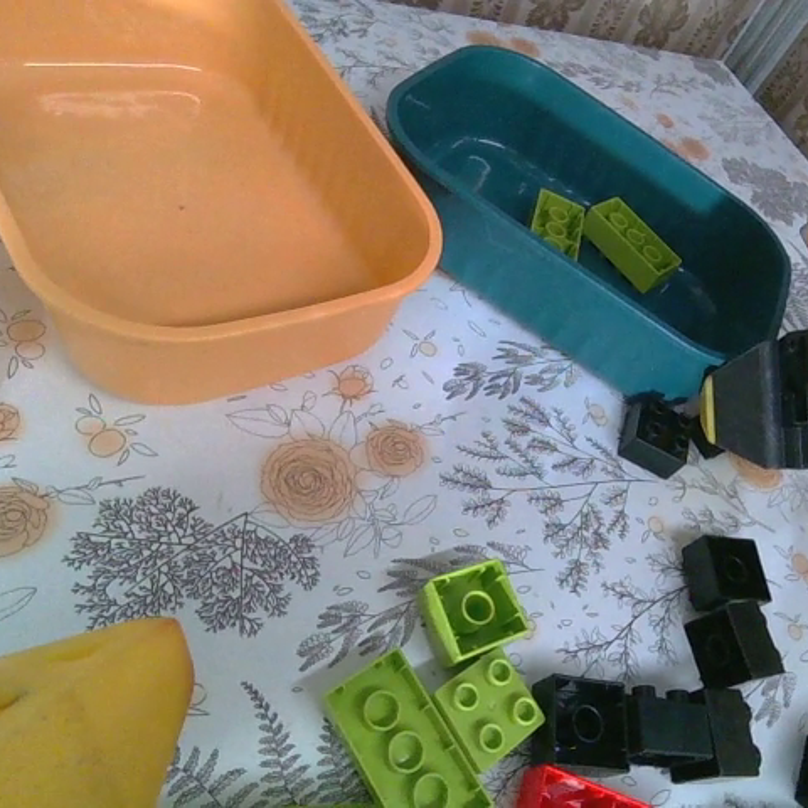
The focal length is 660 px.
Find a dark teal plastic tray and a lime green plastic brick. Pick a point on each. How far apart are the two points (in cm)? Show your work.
Dark teal plastic tray: at (487, 125), depth ≈ 44.6 cm
Lime green plastic brick: at (408, 758), depth ≈ 22.6 cm
Offset in the image plane ≈ 31.5 cm
Depth offset = 44.6 − 22.6 = 22.0 cm
Distance = √(offset in the image plane² + depth offset²) = √(31.5² + 22.0²) = 38.4 cm
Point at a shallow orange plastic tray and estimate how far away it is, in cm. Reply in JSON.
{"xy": [217, 228], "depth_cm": 32.6}
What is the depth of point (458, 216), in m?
0.33
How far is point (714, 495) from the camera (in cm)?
36.4
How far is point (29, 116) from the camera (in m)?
0.32
